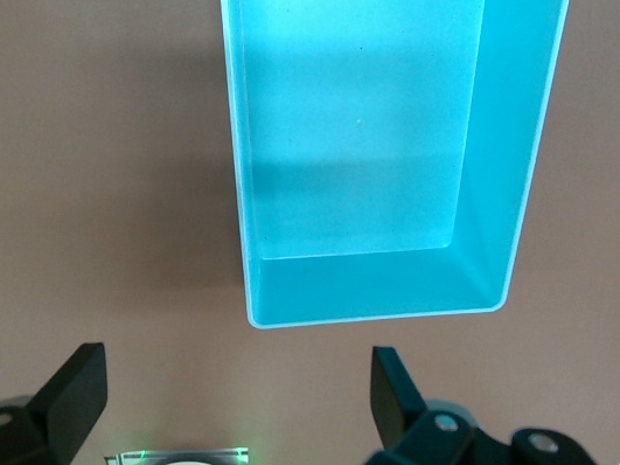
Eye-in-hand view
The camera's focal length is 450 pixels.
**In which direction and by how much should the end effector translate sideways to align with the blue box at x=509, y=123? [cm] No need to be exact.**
Right: 22 centimeters.

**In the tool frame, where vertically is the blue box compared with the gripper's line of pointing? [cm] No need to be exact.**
Up: 9 centimeters.

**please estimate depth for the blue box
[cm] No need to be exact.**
38 centimeters.

